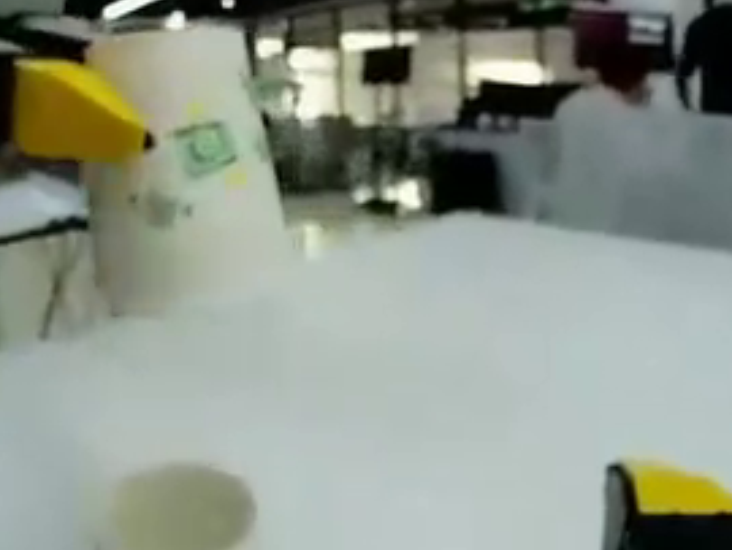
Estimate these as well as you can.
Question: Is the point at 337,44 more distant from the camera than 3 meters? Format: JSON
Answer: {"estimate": true}

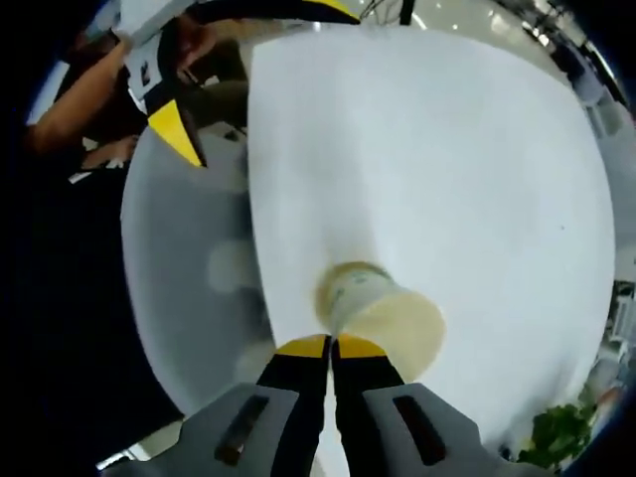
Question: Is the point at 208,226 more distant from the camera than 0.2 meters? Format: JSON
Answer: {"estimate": true}

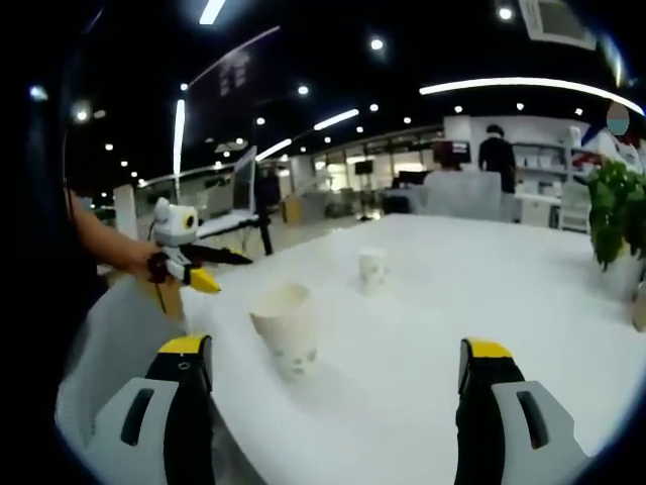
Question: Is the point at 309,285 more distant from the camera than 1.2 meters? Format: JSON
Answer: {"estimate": false}

